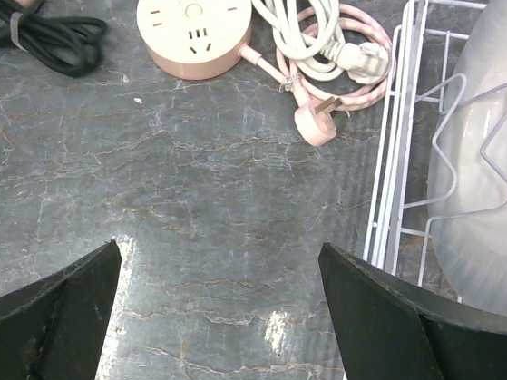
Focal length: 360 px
The fingertips would come level with the white adapter seen at <194, 25> after a forward move of 23.1 centimeters.
The side of the gripper that the white adapter seen at <194, 25> is on is the left.
